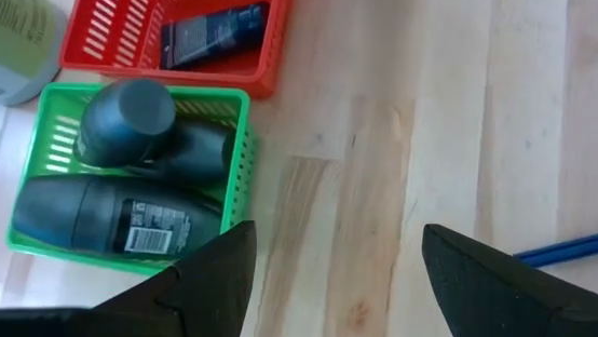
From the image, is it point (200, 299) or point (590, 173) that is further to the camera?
point (590, 173)

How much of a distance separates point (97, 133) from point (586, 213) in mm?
285

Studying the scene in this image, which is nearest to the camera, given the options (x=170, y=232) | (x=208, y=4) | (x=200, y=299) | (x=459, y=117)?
(x=200, y=299)

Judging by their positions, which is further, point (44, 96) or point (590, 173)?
point (44, 96)

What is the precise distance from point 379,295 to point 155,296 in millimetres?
186

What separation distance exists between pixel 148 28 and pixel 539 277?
324mm

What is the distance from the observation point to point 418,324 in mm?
212

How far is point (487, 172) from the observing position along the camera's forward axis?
0.720 ft

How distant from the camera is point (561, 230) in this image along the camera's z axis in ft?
0.667

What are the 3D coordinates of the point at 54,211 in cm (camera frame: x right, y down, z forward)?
(-12.8, 2.2, 18.4)

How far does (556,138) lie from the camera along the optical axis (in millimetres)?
213

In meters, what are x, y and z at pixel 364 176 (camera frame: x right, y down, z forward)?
(0.045, 0.006, 0.237)

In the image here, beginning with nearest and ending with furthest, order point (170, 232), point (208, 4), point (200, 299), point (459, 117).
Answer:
point (200, 299) < point (170, 232) < point (459, 117) < point (208, 4)

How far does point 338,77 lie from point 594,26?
168 millimetres

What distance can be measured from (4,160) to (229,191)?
253mm

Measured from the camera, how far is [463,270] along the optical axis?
3.19 inches

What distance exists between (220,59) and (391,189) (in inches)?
6.35

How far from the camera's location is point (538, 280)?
67 mm

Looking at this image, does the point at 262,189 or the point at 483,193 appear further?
the point at 262,189

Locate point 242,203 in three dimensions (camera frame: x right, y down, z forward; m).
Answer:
(-0.038, 0.024, 0.236)

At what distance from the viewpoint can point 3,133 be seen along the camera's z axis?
0.321 metres

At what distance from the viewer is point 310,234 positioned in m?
0.239

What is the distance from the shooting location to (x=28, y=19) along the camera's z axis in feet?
0.934
